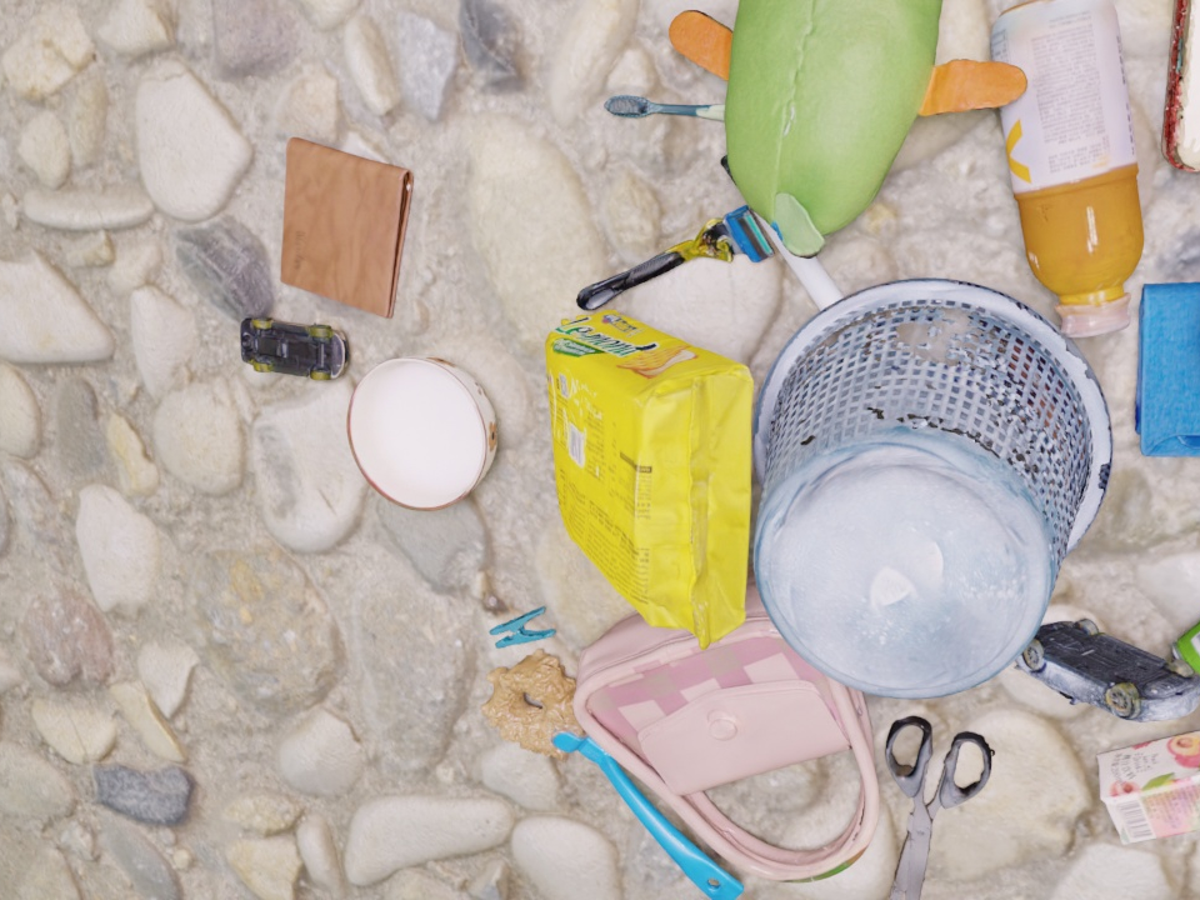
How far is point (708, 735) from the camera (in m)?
0.776
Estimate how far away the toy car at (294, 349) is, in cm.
88.4
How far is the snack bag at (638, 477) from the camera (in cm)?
72.0
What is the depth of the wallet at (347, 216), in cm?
85.4
